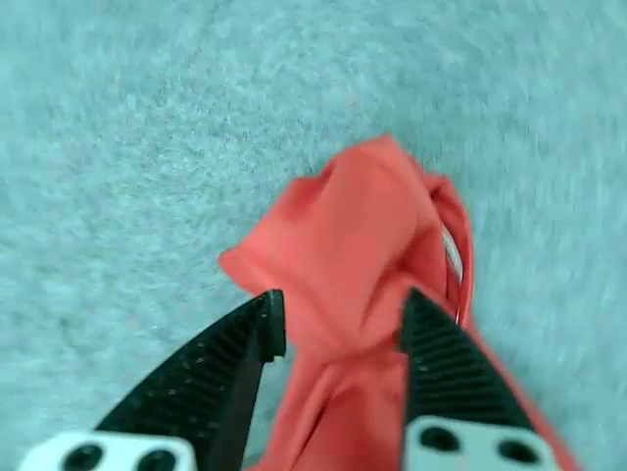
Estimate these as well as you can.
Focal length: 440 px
Input: If I'm looking through this camera, how far away is pixel [34, 42]?
Output: 24.5 cm
Input: So how far away from us is pixel [408, 81] in this picture?
Output: 27.7 cm
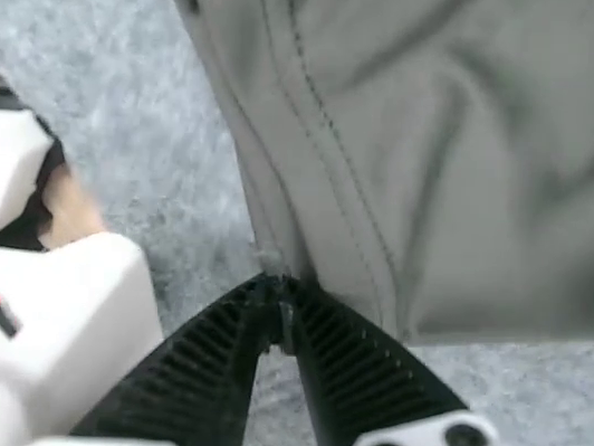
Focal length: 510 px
Input: If I'm looking through this camera, how far away is pixel [561, 361]?
Output: 14.3 cm
Input: So how far away from us is pixel [588, 366] in this picture?
Output: 14.2 cm
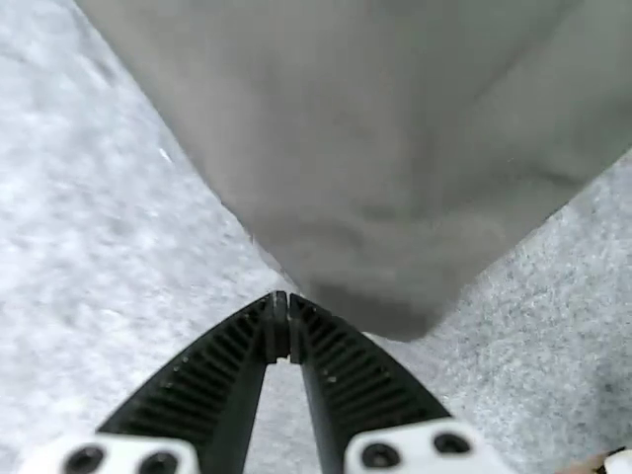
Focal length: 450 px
Input: If I'm looking through this camera, how far away is pixel [296, 22]?
Output: 15.0 cm
Input: So how far away from us is pixel [530, 301] in this picture?
Output: 18.3 cm
